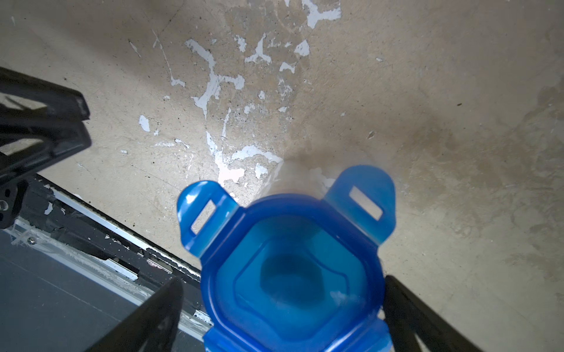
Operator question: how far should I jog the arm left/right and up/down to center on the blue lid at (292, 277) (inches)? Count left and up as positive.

[-0.2, +0.3]

